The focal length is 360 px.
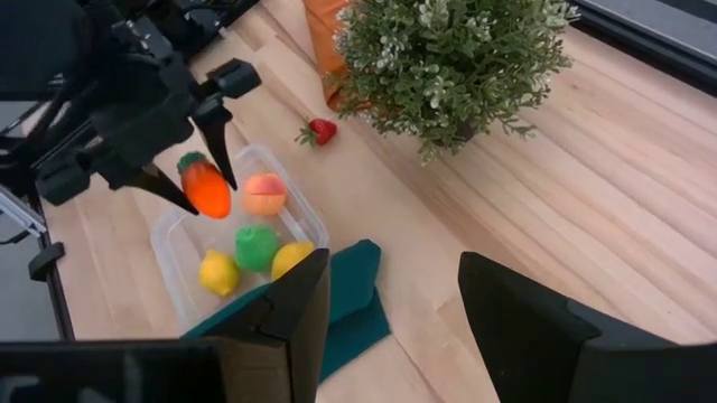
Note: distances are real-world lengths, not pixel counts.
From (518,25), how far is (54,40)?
0.28 meters

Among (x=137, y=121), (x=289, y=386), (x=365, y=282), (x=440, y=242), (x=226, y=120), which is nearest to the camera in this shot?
(x=289, y=386)

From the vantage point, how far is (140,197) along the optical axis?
0.53 metres

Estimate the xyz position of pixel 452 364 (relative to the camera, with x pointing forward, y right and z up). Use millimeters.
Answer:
(331, 86, -145)

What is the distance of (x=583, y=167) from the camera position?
364 millimetres

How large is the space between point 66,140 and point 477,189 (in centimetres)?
66.7

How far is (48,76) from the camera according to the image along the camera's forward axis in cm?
18.6

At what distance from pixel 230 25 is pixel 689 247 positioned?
0.70 m

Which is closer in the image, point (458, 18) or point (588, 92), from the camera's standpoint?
point (458, 18)

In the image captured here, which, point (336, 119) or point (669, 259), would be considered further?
point (336, 119)

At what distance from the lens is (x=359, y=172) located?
0.44 meters

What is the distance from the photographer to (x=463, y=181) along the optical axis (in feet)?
1.30

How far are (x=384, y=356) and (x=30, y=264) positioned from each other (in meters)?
0.54

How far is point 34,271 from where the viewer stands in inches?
20.73

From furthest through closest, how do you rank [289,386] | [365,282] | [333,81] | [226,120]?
[333,81]
[365,282]
[226,120]
[289,386]

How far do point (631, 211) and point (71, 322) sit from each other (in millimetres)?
667

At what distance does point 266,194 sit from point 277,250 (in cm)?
6.5

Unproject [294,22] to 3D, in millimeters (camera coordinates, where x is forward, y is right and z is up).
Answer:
(585, -101, 293)

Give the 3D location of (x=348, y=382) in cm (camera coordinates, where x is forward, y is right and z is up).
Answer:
(35.0, -0.8, -17.1)

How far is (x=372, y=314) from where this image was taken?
0.36m

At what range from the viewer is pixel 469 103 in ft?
0.90

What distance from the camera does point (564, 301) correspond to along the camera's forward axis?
0.244ft

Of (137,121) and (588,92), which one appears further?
(588,92)
